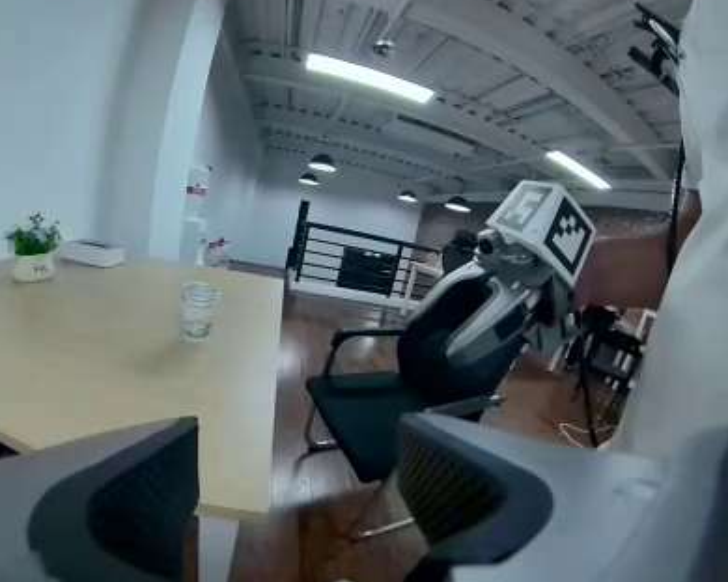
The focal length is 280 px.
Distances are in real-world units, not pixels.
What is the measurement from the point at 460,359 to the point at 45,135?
136.3 cm

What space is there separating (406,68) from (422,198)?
2712mm

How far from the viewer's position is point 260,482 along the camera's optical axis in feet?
0.900

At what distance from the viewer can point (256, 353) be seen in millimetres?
543

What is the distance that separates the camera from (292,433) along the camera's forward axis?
130.1cm

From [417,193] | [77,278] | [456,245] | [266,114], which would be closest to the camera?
[77,278]

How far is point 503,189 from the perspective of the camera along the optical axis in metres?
5.118

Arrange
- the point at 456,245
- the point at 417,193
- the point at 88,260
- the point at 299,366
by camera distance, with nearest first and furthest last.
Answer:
1. the point at 88,260
2. the point at 299,366
3. the point at 456,245
4. the point at 417,193

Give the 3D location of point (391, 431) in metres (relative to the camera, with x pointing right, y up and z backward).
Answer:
(0.100, -0.453, -0.887)

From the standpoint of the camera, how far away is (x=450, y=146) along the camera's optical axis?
4301 mm

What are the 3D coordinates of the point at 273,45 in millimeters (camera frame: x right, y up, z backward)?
(-904, 2912, -2520)

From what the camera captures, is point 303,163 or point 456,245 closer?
point 456,245

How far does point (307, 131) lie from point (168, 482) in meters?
5.167

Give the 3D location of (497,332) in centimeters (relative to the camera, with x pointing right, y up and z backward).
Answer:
(11.4, -3.6, -24.1)

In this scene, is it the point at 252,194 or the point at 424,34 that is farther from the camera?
the point at 252,194

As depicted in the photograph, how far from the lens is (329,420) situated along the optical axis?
87.4 centimetres

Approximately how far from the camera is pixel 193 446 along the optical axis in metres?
0.074

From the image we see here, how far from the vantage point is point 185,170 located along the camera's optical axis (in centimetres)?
143.6

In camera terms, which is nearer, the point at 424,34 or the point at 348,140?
the point at 424,34

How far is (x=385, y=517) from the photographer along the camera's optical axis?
3.281 ft

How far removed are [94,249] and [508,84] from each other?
384.7 cm

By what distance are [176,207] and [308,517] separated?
1.762 m

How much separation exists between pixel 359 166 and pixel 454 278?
488.9cm
